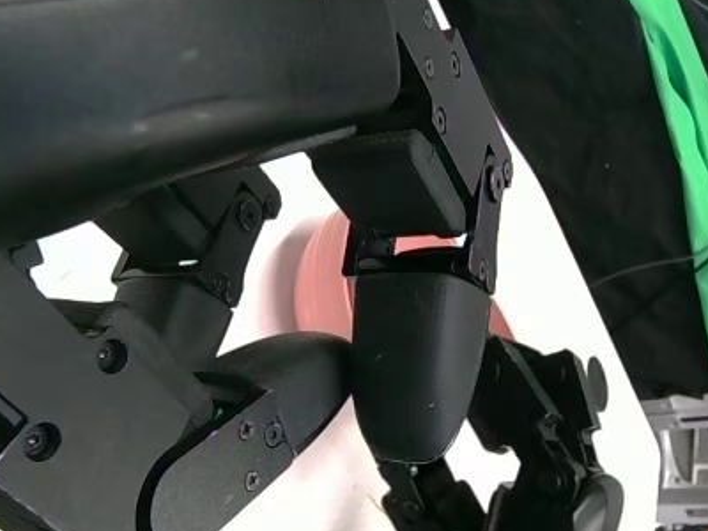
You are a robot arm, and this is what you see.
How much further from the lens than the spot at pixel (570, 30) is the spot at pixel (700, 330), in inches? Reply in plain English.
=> Compared with the spot at pixel (570, 30), the spot at pixel (700, 330) is farther from the lens by 7.8 inches.
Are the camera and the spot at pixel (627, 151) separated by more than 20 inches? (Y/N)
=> Y
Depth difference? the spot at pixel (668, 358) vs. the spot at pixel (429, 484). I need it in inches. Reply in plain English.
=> The spot at pixel (668, 358) sits deeper in the scene than the spot at pixel (429, 484), by 30.0 inches.
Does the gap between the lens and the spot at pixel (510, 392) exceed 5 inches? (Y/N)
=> Y
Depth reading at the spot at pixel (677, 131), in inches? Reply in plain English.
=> Looking through the camera, the spot at pixel (677, 131) is about 32.3 inches away.
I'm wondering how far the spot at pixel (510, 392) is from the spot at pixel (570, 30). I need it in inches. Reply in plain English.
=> The distance separating the spot at pixel (570, 30) and the spot at pixel (510, 392) is roughly 25.3 inches.
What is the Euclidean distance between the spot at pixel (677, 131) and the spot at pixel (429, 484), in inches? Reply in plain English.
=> Measured point to point, the spot at pixel (677, 131) and the spot at pixel (429, 484) are 27.4 inches apart.
